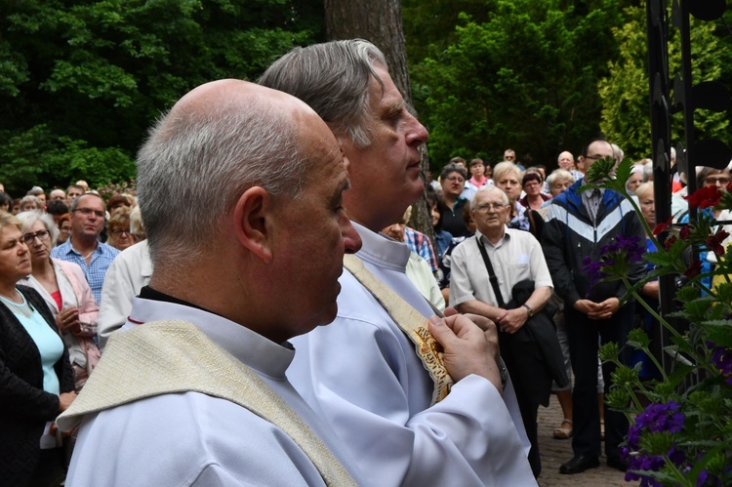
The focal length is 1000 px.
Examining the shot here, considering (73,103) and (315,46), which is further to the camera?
(73,103)

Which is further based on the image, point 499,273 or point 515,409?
point 499,273

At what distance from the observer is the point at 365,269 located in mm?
2268

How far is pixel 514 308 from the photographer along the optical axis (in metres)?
7.18

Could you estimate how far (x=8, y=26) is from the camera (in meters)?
26.8

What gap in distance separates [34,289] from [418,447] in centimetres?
439

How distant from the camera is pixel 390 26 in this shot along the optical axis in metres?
7.70

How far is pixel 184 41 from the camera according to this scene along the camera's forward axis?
27594 mm

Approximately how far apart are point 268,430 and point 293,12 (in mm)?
29563

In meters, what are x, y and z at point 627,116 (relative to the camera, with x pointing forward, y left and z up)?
(23.61, -6.17, 3.00)

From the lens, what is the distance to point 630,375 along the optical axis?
7.27 ft

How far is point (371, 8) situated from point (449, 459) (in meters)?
6.07

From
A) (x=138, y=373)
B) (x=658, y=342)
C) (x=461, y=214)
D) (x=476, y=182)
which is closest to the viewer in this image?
(x=138, y=373)

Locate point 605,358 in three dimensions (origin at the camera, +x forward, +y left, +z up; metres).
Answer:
(2.38, -0.57, -0.27)

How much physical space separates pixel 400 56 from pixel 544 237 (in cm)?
179

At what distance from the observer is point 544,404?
705 centimetres

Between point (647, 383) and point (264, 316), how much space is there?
1.23 metres

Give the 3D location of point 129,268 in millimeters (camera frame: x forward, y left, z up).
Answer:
(6043, 1432, -154)

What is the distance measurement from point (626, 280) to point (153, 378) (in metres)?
1.49

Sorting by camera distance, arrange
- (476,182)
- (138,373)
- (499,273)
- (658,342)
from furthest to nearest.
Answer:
(476,182)
(499,273)
(658,342)
(138,373)

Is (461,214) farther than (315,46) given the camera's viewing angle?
Yes

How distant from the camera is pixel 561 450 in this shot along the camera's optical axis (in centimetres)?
795

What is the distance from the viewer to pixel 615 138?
77.7 feet
